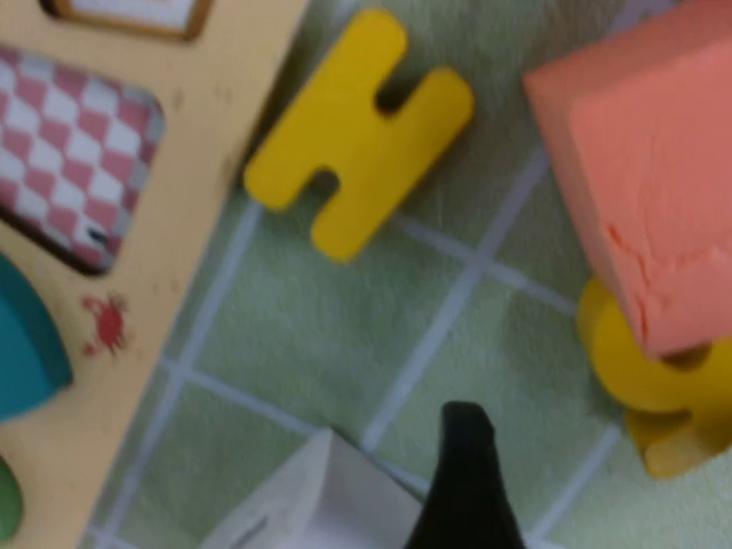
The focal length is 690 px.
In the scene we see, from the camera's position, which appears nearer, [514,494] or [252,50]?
[252,50]

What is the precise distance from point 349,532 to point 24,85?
0.09 m

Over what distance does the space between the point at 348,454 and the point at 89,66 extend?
0.08 m

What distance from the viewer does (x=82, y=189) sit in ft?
0.40

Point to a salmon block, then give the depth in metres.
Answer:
(642, 172), 0.080 metres

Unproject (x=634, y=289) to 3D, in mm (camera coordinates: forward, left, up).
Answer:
(85, -32, -1)

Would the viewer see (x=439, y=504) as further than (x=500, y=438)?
No

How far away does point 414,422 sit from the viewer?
0.14 meters

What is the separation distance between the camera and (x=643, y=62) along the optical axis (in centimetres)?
8.1

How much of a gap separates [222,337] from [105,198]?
3.3 centimetres

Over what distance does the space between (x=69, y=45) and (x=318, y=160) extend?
1.69 inches

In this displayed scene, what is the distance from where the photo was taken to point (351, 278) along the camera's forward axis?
12.7 centimetres

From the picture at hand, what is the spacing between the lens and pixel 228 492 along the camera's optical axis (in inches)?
5.77

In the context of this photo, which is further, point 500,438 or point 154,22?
point 500,438

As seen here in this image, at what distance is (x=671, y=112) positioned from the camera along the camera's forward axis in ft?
0.26

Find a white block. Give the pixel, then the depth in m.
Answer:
[310,502], 0.121 m

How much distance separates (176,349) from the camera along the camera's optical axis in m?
0.14

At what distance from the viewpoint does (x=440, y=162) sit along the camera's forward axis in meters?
0.12

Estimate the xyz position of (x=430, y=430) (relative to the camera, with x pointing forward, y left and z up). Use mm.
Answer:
(137, -12, -29)
